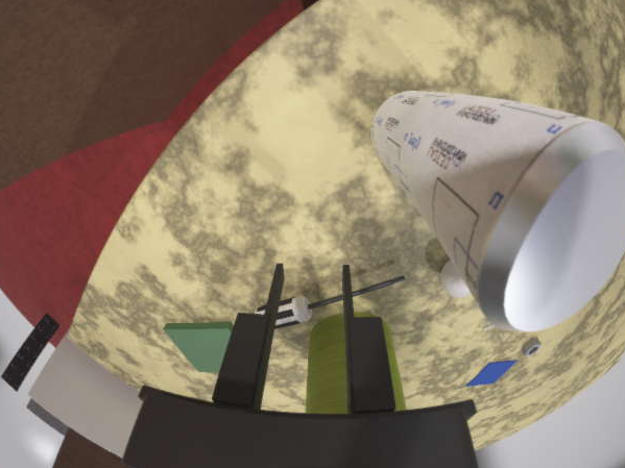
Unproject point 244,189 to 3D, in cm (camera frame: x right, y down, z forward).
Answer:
(-4.5, -3.0, 17.4)

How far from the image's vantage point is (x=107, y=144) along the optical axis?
3.389 feet

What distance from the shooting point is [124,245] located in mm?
203

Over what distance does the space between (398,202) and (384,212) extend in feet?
0.04

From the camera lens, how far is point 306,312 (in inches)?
8.01

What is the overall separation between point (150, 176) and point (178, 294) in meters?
0.12

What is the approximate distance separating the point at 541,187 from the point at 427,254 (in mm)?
175

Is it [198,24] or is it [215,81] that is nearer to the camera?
[198,24]

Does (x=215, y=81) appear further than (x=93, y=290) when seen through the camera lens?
Yes

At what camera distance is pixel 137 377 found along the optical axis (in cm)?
34.5

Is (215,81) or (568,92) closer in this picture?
(568,92)

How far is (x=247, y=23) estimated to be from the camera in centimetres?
73.6

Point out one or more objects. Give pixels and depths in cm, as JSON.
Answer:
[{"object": "screwdriver", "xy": [303, 306], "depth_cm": 20.3}, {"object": "can", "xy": [513, 198], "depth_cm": 3.4}, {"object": "nut", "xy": [529, 345], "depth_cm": 25.6}, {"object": "bulb", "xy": [453, 281], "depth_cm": 17.6}, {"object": "tile", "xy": [201, 343], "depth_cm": 25.1}]

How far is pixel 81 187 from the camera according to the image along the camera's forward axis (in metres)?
1.15

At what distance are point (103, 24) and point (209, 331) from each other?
1.766ft

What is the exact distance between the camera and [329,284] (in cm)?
21.2

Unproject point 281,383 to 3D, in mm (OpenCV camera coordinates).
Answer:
(-40, 187, 300)

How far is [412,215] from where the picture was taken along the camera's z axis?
0.587ft
